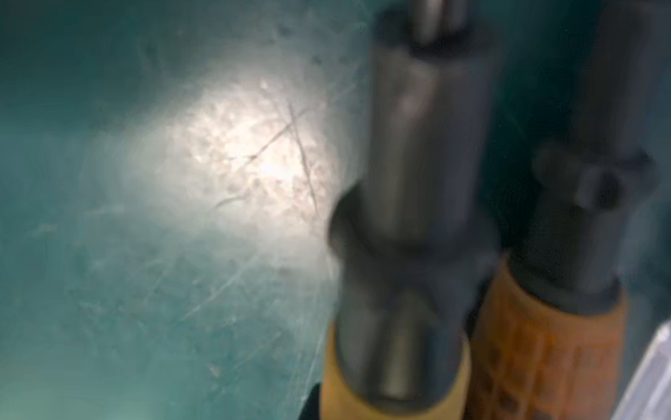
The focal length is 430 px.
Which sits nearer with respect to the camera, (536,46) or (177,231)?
(536,46)

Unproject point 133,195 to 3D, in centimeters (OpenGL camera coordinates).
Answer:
(-4.2, 0.3, -9.3)

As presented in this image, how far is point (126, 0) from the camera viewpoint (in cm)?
7.2

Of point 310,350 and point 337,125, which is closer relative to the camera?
point 337,125

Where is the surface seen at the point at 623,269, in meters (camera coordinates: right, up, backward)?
(0.056, -0.011, -0.079)

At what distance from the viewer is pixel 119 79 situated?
0.260 feet

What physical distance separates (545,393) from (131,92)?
0.088m

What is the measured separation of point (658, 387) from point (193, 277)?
101mm

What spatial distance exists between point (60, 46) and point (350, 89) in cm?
5.3

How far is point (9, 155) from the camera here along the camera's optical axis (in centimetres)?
9.4

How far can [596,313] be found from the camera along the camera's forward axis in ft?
0.221

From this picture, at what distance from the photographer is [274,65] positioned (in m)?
0.072

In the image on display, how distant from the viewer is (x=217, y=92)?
77 millimetres

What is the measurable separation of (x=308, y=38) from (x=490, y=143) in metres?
0.036

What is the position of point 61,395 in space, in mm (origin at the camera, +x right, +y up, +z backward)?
(-82, -51, -137)

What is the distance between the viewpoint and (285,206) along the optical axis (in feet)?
0.284

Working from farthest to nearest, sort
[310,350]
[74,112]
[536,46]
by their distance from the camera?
[310,350] → [74,112] → [536,46]

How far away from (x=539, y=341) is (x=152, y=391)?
108 millimetres

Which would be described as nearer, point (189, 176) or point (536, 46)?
point (536, 46)

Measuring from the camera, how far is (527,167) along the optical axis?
0.074m

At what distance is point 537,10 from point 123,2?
0.067 meters

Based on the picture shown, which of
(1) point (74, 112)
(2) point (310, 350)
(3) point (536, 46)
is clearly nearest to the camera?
(3) point (536, 46)

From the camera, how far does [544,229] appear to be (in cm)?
6.9
